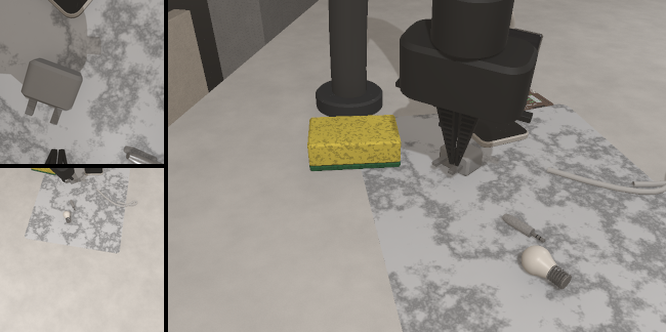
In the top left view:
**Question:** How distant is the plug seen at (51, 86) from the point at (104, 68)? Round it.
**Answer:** 0.05 m

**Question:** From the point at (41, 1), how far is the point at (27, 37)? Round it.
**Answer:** 0.03 m

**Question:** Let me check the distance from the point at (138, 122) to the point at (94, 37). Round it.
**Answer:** 0.09 m

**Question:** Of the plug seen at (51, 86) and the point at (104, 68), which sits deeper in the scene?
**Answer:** The point at (104, 68)

